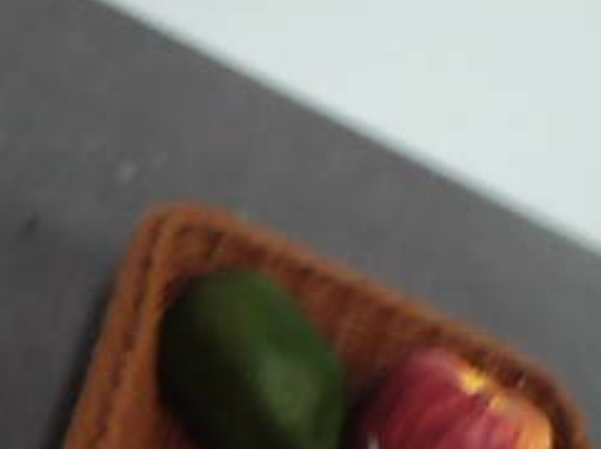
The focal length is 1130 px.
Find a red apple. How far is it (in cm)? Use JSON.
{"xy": [442, 417], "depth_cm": 38.5}
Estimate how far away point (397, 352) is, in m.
0.456
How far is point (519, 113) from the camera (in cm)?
76.8
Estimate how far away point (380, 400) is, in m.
0.402
